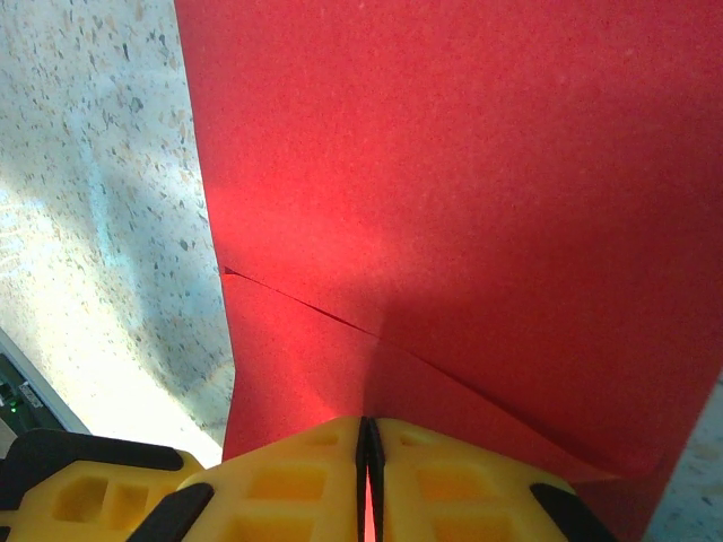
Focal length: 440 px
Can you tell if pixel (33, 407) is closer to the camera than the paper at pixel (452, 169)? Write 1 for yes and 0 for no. 0
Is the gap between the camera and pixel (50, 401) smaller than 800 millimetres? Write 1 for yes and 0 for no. 1
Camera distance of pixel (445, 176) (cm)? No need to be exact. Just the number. 6
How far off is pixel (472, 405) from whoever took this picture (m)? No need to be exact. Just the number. 0.07
